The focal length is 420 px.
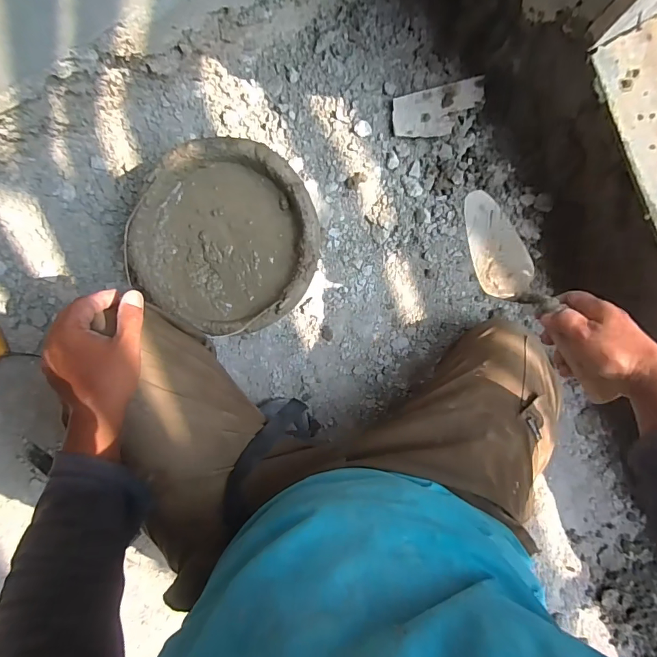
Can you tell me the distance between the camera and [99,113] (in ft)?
2.079

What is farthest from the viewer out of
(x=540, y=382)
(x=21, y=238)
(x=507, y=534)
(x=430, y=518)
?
(x=21, y=238)

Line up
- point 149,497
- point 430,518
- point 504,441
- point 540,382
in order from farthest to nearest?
point 540,382
point 504,441
point 149,497
point 430,518

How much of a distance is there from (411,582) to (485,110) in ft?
2.273

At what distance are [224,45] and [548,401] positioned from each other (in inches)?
27.25

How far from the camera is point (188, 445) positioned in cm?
42.0

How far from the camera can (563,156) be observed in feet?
2.093

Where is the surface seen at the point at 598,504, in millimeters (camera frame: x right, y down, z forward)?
(499, 330, 760)

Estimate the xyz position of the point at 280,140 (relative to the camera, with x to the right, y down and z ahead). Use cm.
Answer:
(-7.8, -29.7, 69.6)

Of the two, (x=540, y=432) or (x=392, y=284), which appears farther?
(x=392, y=284)

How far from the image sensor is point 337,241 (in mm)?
712

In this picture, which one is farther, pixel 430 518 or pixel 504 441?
pixel 504 441

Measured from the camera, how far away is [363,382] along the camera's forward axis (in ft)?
2.425

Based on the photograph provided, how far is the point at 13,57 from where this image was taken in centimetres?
45.9

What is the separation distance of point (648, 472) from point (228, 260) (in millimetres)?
534

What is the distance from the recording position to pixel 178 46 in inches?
22.78

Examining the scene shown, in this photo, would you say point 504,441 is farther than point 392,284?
No

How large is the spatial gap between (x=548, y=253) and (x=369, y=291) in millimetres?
296

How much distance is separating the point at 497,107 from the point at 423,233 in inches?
8.35

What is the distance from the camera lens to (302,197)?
0.550 m

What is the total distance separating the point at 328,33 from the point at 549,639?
789 mm

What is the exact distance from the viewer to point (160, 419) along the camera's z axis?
40.9 cm

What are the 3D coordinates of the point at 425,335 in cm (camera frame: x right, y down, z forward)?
(16.8, 1.6, 73.6)
